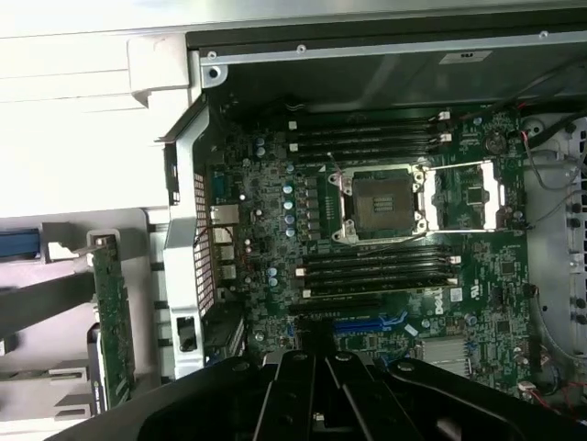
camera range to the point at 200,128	215 mm
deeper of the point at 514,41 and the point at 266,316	the point at 266,316
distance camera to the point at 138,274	366 mm
